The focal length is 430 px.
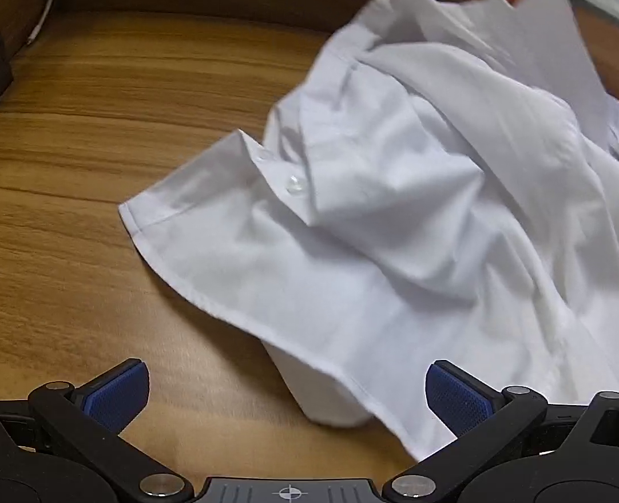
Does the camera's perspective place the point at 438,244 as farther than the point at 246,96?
No

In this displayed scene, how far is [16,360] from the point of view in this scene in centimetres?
18.6

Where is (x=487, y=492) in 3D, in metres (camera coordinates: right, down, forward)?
(0.027, 0.036, 0.052)

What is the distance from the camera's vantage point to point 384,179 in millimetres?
195

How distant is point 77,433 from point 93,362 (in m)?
0.14

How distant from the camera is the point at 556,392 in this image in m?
0.21

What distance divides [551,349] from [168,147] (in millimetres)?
282

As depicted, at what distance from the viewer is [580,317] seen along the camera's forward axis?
0.23 metres

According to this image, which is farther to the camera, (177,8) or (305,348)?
(177,8)

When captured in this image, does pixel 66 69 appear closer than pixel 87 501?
No

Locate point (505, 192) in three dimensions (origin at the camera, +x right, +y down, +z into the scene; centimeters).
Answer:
(12.1, -3.6, 24.5)

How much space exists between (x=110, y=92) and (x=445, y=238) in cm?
28.0

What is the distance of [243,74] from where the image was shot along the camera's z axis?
0.34 meters

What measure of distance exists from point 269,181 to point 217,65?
0.669 ft

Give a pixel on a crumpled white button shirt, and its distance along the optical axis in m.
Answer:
(437, 226), 0.205 m

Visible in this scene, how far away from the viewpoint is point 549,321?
228 mm

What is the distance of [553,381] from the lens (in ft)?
0.69

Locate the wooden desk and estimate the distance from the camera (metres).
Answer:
(26, 226), 0.229 metres

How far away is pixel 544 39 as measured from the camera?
0.25 metres
